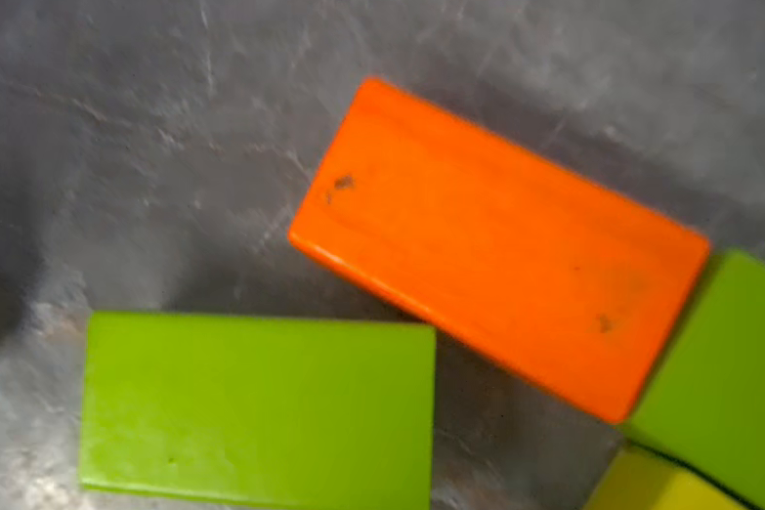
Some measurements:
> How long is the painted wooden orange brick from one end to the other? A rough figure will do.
6 cm
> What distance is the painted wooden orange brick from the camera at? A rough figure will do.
10 cm
